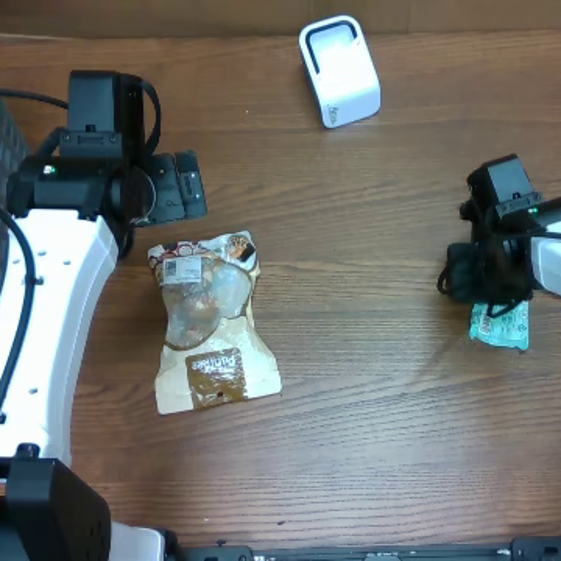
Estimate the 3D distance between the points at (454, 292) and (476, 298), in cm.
2.7
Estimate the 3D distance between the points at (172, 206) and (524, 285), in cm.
41.1
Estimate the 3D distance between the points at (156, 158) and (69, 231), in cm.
22.3
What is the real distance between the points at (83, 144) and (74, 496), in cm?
28.2
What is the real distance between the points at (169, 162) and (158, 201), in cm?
4.0
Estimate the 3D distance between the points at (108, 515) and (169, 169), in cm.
34.2
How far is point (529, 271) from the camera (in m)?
0.66
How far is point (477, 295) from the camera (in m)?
0.82
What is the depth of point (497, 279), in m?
0.77
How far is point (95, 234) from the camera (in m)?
0.50
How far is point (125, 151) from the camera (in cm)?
58.8
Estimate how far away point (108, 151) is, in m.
0.57
